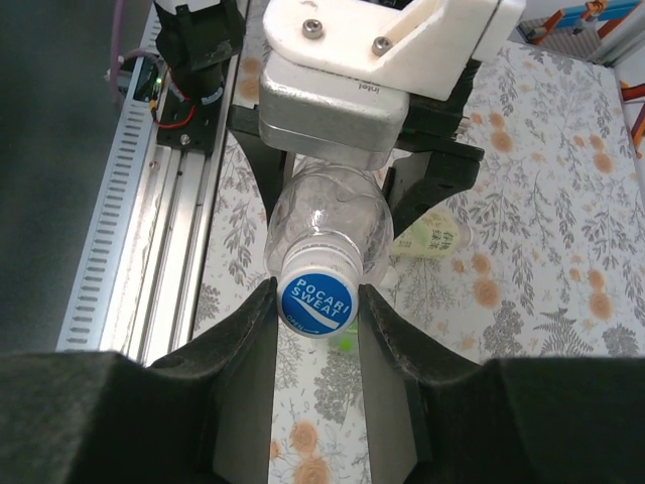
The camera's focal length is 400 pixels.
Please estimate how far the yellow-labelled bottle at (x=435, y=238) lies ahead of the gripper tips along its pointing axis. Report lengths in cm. 24.2
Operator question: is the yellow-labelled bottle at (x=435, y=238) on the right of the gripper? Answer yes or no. Yes.
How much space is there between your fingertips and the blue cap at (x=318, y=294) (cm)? 1.4
